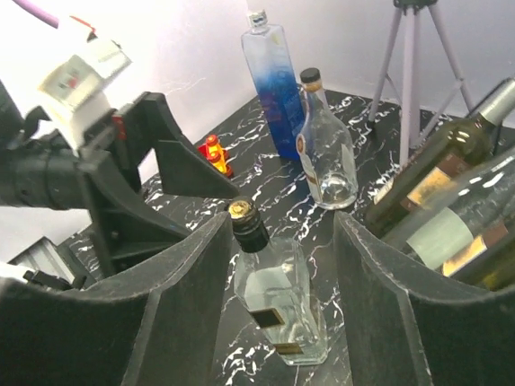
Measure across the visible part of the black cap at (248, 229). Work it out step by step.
Actual size ≈ 4.9 cm
Endpoints: (236, 197), (257, 250)
Size in pixels = √((257 - 236)² + (250 - 197)²) = 57 px
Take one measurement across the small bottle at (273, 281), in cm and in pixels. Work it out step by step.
Actual size ≈ 7.0 cm
Endpoints: (235, 294), (307, 271)
Size in pixels = √((307 - 235)² + (294 - 271)²) = 76 px
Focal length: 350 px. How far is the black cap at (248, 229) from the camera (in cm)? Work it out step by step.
Depth = focal length · actual size / size in pixels = 350 · 4.9 / 57 = 30.1 cm
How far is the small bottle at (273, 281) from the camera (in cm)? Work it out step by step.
Depth = focal length · actual size / size in pixels = 350 · 7.0 / 76 = 32.2 cm
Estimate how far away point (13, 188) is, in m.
0.256
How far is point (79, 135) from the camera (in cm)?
23.4
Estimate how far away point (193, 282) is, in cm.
8.9
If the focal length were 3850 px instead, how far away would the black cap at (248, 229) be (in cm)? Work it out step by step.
Depth = focal length · actual size / size in pixels = 3850 · 4.9 / 57 = 331.0 cm
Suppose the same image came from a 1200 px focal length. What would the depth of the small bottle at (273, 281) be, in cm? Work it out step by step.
Depth = focal length · actual size / size in pixels = 1200 · 7.0 / 76 = 110.5 cm
